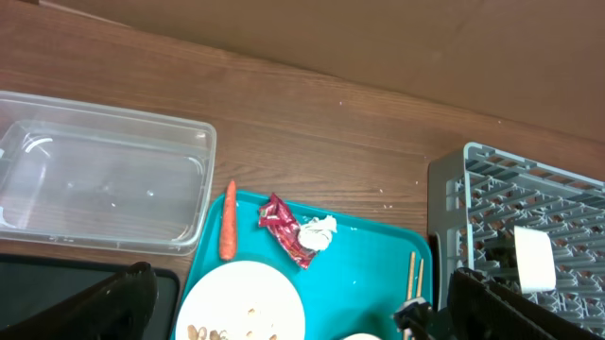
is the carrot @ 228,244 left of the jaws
Yep

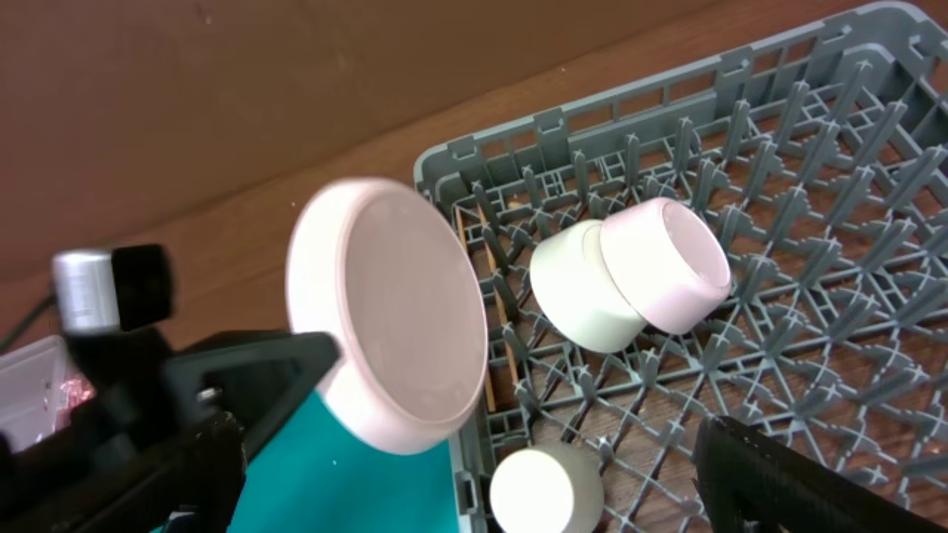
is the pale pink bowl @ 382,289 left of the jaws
Yep

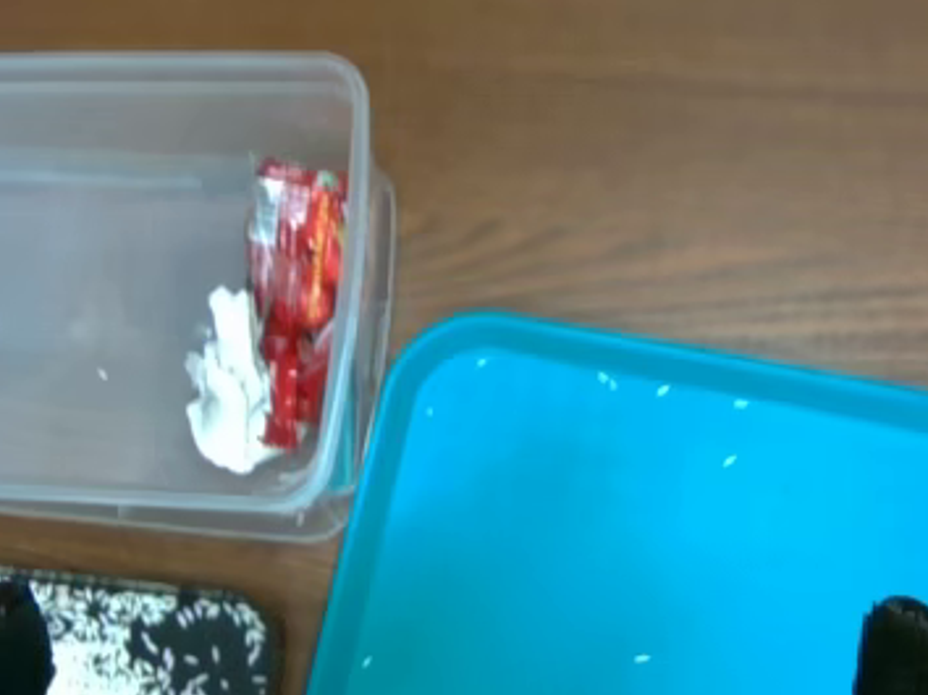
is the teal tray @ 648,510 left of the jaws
Nope

